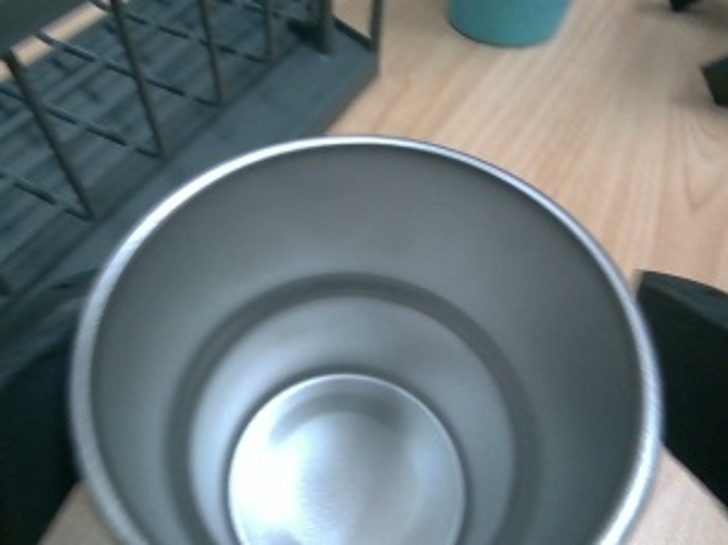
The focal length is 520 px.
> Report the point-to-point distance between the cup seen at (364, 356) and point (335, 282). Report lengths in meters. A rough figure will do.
That's roughly 0.02 meters.
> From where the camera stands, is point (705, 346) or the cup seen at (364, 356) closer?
Point (705, 346) is closer to the camera.
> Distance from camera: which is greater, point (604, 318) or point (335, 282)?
Point (335, 282) is more distant.
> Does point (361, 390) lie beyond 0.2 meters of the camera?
no
